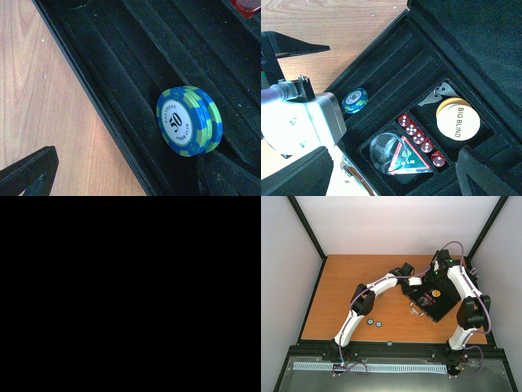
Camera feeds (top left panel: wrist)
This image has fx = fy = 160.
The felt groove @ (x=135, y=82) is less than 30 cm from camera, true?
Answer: Yes
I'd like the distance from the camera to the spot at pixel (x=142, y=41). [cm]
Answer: 11.7 cm
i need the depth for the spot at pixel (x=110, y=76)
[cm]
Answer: 11.9 cm
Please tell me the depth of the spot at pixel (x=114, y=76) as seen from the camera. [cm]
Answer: 11.9 cm
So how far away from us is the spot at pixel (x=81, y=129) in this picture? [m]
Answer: 0.140 m
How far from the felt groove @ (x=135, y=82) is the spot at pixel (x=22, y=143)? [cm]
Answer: 13.1 cm
